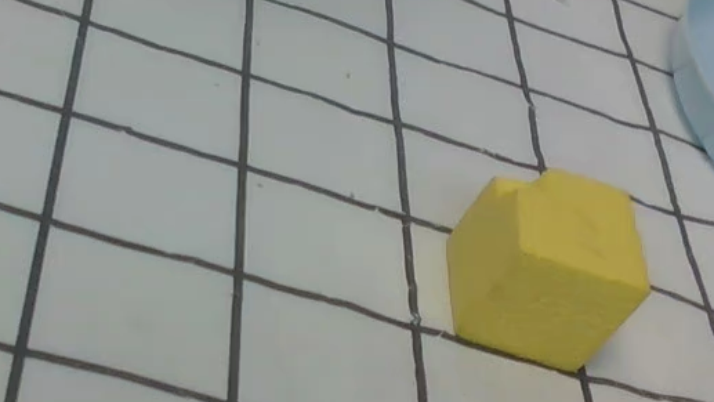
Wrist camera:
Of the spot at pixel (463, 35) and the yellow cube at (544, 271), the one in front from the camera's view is the yellow cube at (544, 271).
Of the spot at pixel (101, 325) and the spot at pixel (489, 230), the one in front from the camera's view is the spot at pixel (101, 325).
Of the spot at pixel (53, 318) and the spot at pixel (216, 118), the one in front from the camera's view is the spot at pixel (53, 318).
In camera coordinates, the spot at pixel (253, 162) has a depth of 13.0 inches.
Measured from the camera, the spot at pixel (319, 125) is 14.0 inches away.
